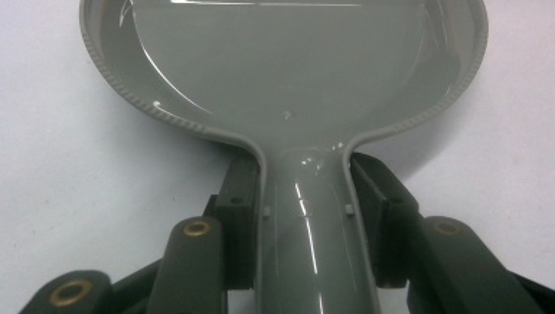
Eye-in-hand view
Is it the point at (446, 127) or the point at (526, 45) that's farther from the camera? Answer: The point at (526, 45)
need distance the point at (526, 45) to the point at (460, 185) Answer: 10.1 cm
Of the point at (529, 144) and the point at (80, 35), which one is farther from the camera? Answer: The point at (80, 35)
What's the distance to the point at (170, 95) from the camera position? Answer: 13.8 cm
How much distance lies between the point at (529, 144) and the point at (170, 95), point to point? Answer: 16.1 cm
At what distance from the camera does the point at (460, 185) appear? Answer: 13.0 cm
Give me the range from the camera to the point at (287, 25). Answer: 17.0 cm
